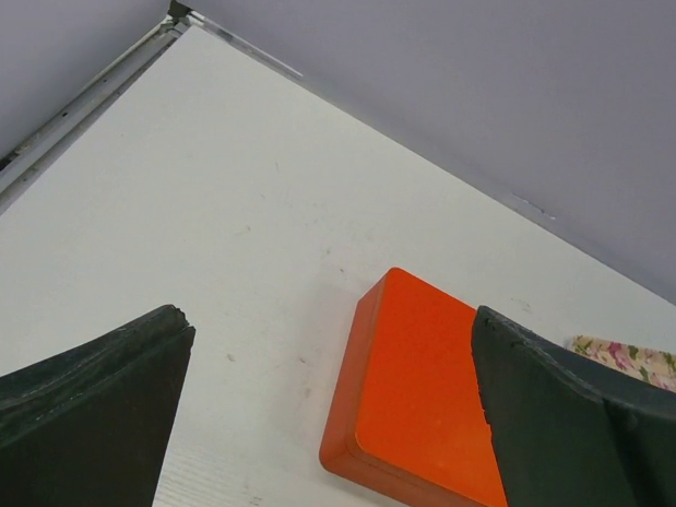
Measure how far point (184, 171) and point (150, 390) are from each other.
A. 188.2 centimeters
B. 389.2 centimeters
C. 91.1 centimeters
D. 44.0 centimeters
D.
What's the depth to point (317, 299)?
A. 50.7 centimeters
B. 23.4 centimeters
A.
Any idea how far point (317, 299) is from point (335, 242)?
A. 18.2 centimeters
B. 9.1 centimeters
B.
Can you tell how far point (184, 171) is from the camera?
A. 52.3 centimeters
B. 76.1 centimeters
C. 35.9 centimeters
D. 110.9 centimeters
A.
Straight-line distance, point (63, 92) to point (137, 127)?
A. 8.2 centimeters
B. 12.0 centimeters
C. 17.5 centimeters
A.
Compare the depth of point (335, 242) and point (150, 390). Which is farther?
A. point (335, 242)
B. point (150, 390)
A.
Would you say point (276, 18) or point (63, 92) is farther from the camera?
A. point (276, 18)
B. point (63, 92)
A.
